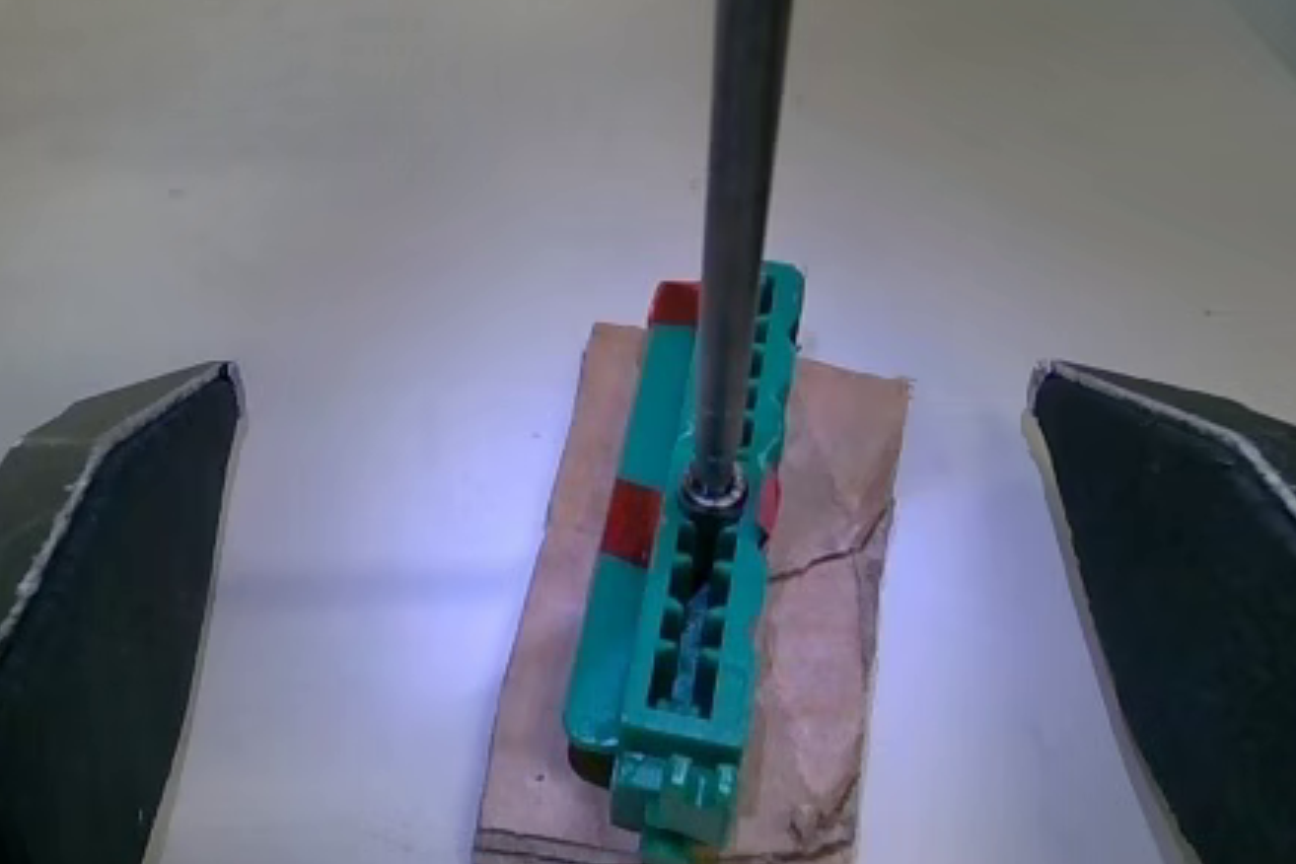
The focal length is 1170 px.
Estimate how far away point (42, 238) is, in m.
0.124
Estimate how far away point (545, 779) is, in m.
0.086
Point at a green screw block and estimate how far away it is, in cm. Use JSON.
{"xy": [661, 687], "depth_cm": 8.3}
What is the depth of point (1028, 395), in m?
0.108
